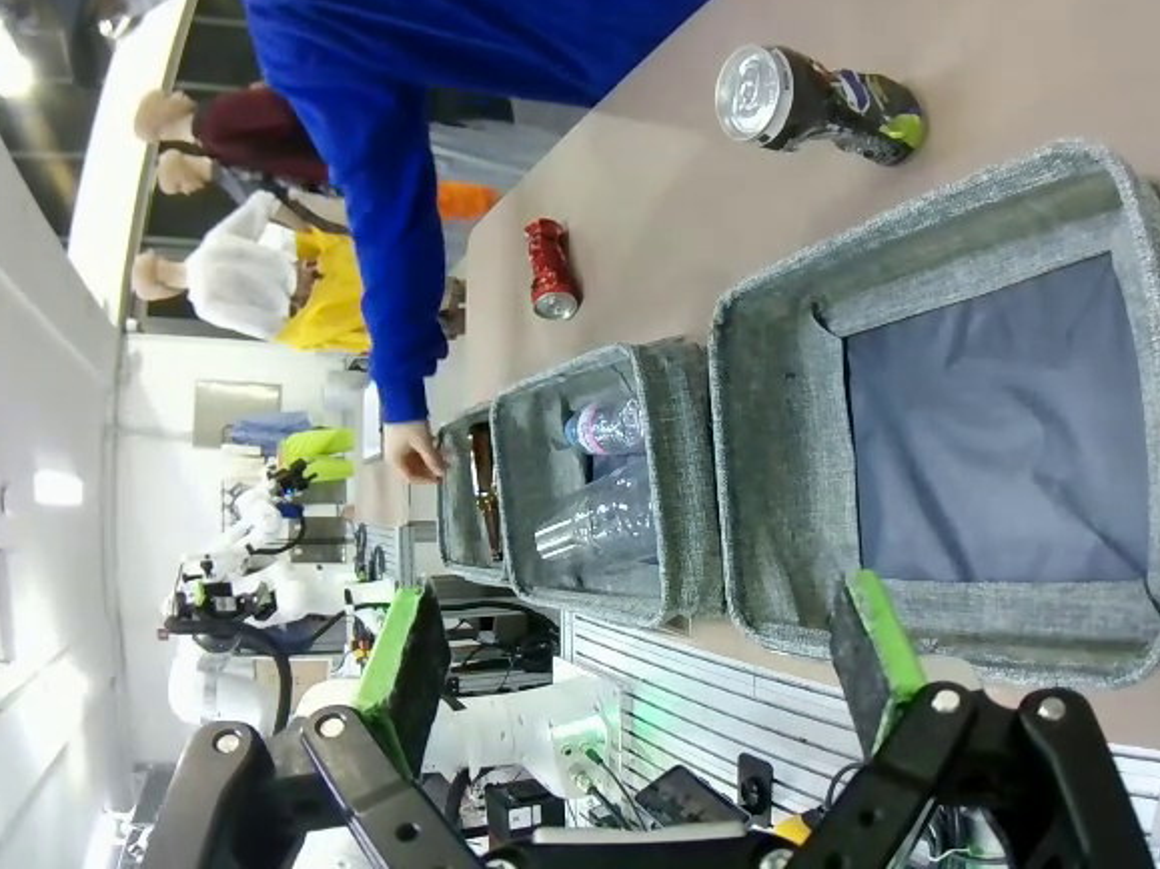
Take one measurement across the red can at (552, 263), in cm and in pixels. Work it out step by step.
True size ≈ 12.9 cm
Edges: (548, 218), (558, 320)
Size in the image = √((558 − 548)² + (320 − 218)²) = 102 px
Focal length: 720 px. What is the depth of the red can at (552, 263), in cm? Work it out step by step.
Depth = focal length × true size / size in the image = 720 × 12.9 / 102 = 91.1 cm
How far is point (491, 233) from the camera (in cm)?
114.7
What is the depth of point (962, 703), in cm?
9.6
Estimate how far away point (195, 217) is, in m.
4.79
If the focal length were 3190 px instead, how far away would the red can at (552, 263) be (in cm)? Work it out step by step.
Depth = focal length × true size / size in the image = 3190 × 12.9 / 102 = 403.4 cm
